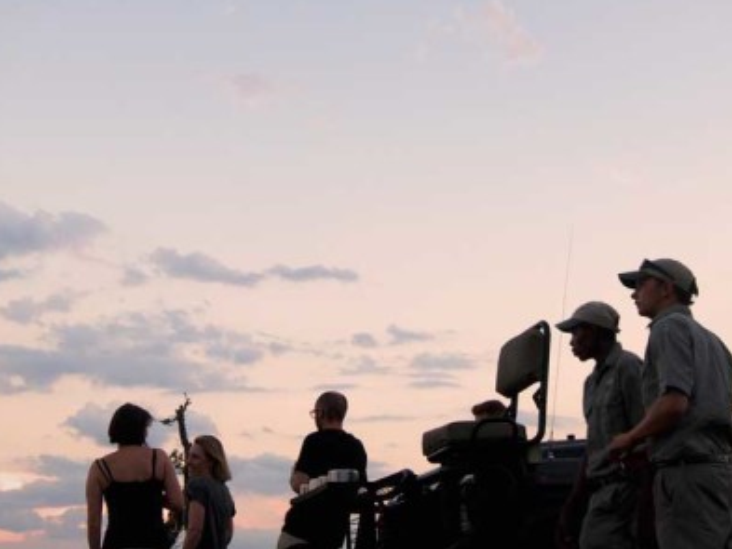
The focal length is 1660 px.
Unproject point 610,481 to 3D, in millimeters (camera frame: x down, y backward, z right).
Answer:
(967, -7870, 1147)

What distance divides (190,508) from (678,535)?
3.71 meters

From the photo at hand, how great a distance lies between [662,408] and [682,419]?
0.42 ft

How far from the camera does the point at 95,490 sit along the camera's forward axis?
9683mm

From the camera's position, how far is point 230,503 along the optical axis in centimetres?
1047

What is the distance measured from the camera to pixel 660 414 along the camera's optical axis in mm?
7216

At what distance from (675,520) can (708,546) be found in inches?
7.0

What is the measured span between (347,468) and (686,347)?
2941mm

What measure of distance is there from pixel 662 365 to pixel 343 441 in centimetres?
296

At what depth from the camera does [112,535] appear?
9.66 m

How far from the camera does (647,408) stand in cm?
744

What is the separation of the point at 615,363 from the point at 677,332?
713mm

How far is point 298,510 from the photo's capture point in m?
9.64

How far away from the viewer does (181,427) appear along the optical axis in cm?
1710

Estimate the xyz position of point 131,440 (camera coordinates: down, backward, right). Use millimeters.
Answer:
(967, -9840, -1375)

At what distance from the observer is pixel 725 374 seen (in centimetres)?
744

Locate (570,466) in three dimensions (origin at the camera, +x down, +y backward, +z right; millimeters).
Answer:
(1029, -9019, 1104)

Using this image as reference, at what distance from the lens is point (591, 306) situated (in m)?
8.10
